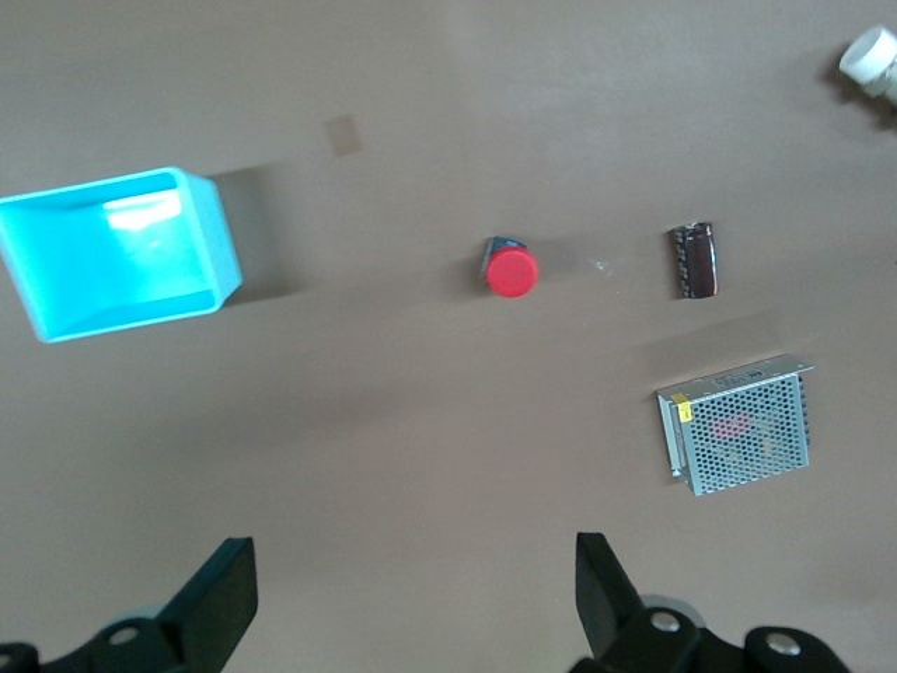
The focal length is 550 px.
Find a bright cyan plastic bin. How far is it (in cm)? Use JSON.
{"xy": [129, 251], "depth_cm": 47.1}
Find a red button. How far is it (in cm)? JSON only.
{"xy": [512, 269], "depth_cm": 40.8}
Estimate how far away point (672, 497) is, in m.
0.55
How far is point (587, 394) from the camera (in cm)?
52.0
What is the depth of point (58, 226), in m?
0.44
